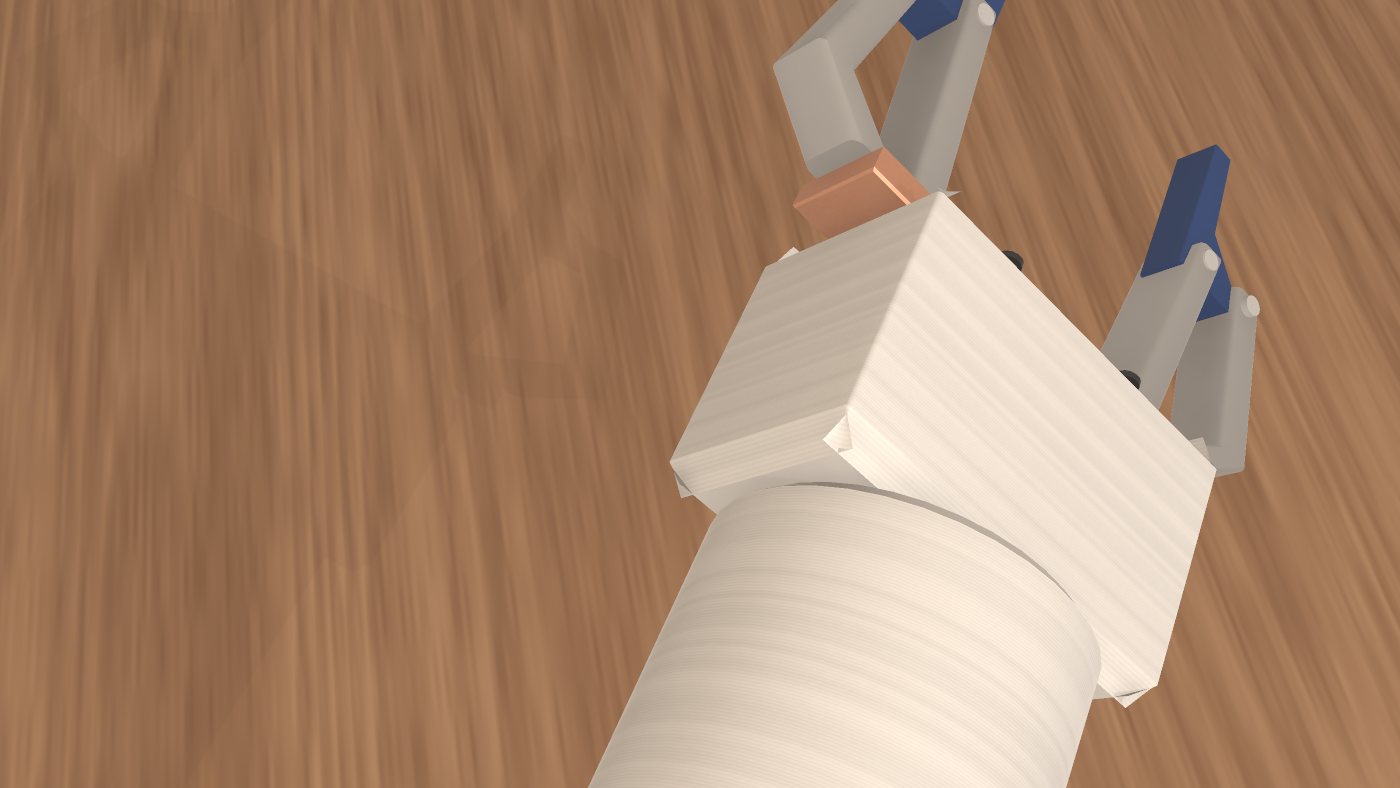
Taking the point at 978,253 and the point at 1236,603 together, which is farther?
the point at 1236,603

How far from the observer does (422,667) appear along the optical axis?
50.4 centimetres

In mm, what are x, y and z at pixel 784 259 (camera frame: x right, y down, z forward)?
(15, -25, 305)

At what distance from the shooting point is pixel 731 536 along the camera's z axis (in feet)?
0.86

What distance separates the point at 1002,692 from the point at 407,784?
11.13 inches

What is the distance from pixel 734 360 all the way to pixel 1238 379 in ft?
0.38

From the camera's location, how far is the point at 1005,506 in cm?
26.7

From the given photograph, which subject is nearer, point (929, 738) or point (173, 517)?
point (929, 738)

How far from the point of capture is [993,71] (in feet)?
2.11

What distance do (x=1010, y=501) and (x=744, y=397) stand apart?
47mm

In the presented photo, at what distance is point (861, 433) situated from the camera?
25.3 cm

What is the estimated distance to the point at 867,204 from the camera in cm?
29.2

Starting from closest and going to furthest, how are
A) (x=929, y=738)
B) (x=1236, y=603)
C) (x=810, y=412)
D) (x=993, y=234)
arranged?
(x=929, y=738), (x=810, y=412), (x=1236, y=603), (x=993, y=234)

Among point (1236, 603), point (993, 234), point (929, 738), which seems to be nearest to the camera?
point (929, 738)

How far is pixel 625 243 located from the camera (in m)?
0.60

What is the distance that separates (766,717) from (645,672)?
0.03 m

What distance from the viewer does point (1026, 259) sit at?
23.31 inches

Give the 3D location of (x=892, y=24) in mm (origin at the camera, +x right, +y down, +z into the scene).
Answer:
(35, -67, 302)

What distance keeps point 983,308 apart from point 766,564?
59 mm

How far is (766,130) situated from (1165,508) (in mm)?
359

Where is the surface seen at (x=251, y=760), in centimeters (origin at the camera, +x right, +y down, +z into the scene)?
(-13.1, 10.7, 48.7)

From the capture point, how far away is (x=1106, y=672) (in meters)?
0.28
